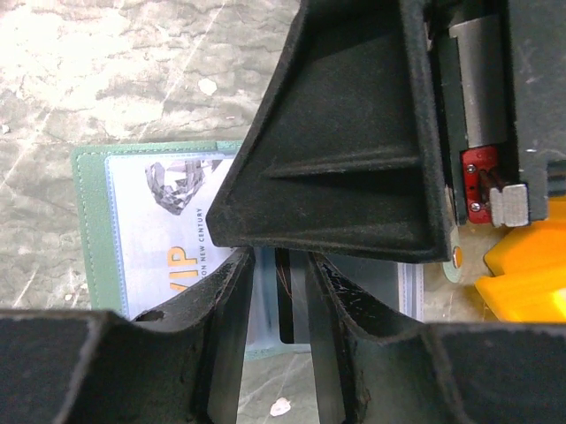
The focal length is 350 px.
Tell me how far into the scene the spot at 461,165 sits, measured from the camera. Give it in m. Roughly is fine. 0.09 meters
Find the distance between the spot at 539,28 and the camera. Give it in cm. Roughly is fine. 6 centimeters
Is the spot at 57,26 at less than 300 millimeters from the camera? yes
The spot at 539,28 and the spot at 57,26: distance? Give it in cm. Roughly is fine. 17 centimeters
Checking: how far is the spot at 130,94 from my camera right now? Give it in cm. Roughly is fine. 15 centimeters
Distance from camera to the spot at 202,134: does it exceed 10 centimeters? yes
